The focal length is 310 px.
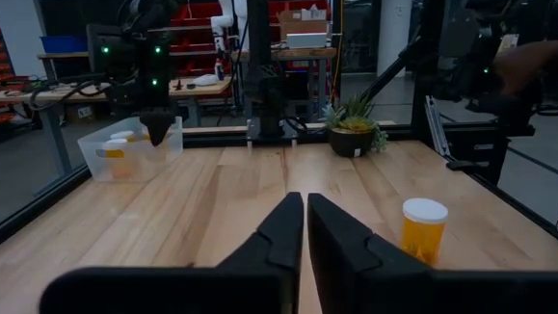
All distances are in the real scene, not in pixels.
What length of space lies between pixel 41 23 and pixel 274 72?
4.181 metres

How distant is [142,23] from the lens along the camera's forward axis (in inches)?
20.65

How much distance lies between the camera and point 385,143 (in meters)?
0.664

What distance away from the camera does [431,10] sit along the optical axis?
0.658 metres

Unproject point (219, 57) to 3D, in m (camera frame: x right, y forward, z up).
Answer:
(-0.440, 2.292, 0.734)

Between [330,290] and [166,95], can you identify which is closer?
[330,290]

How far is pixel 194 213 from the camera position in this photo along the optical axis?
1.565ft

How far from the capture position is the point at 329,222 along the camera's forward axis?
81mm

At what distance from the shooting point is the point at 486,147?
0.760 metres

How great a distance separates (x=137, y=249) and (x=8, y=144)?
159.29 inches

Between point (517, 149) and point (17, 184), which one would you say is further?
point (517, 149)

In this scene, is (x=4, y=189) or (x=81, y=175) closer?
(x=81, y=175)

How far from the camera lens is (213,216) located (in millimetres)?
466

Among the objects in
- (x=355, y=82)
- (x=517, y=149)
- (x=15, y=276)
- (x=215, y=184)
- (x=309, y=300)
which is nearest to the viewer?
(x=309, y=300)

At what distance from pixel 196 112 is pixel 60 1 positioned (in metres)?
2.768

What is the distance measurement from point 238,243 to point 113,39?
15.48 inches

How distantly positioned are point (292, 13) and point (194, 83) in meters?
0.995

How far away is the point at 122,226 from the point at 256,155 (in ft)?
1.067

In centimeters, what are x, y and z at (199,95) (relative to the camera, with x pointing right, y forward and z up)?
(-49.0, 190.8, 37.4)

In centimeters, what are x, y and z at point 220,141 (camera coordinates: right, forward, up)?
(-14.4, 76.3, 3.9)

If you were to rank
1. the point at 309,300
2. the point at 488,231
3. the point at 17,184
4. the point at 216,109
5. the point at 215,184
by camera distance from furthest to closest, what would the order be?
the point at 216,109
the point at 17,184
the point at 215,184
the point at 488,231
the point at 309,300

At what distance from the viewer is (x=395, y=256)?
0.063 metres

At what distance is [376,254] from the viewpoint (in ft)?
0.210
